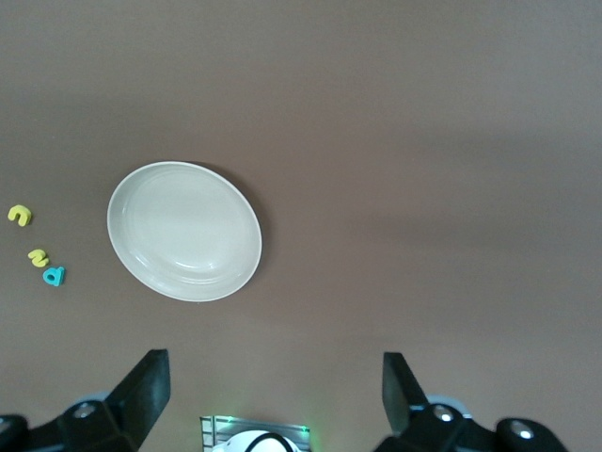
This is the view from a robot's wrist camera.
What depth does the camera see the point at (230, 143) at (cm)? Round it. 43 centimetres, roughly.
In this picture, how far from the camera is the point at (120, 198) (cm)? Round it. Looks like 45 centimetres.
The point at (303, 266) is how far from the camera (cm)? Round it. The camera is 49 centimetres from the point at (303, 266).
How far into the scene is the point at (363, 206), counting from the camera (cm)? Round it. It's 45 centimetres away.
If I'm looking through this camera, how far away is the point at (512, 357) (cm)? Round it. 54 centimetres from the camera.
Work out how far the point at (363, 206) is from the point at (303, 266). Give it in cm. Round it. I get 12 centimetres.
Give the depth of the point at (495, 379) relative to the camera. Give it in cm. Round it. Roughly 56 centimetres.
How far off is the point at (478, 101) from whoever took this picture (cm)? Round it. The depth is 39 centimetres.
